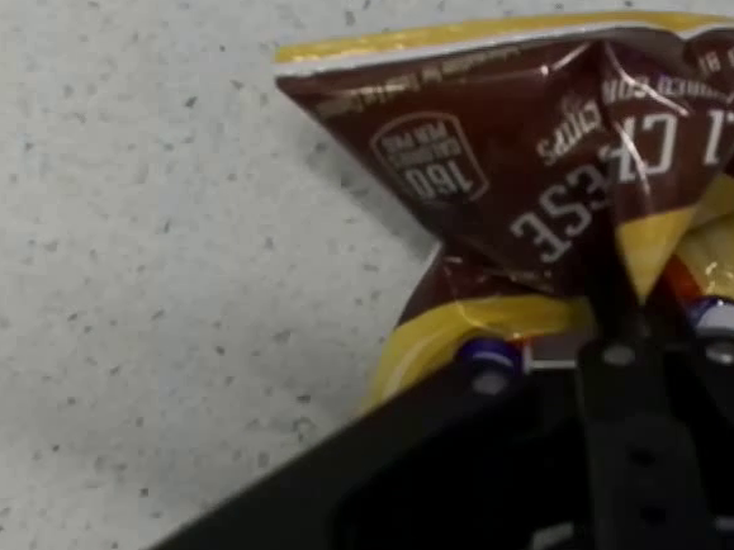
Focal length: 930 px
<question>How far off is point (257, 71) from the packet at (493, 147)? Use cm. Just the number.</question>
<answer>8.1</answer>
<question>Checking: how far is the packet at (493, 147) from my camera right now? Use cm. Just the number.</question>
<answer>14.6</answer>
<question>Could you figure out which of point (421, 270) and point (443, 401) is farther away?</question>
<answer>point (421, 270)</answer>
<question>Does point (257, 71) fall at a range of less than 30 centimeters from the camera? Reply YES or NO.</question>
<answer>YES</answer>
